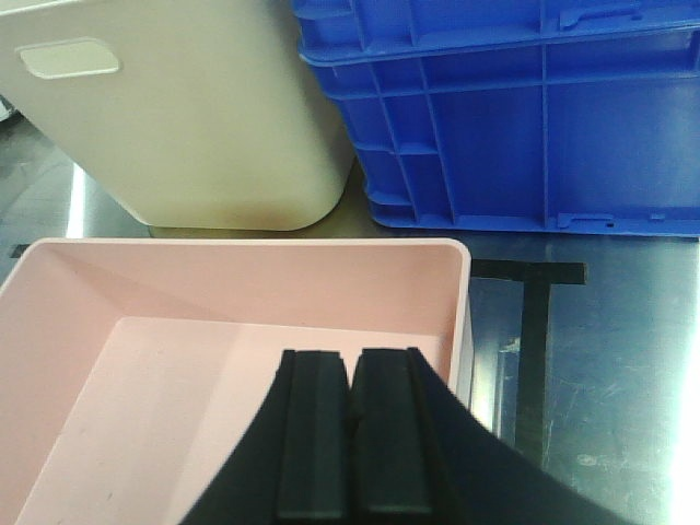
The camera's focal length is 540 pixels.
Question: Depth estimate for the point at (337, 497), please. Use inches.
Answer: around 3 inches

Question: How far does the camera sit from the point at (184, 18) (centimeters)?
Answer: around 29 centimeters

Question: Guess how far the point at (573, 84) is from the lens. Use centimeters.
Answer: around 29 centimeters

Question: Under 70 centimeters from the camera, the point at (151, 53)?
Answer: yes

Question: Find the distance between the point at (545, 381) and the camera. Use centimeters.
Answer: around 33 centimeters

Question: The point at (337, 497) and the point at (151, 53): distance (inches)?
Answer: around 12 inches

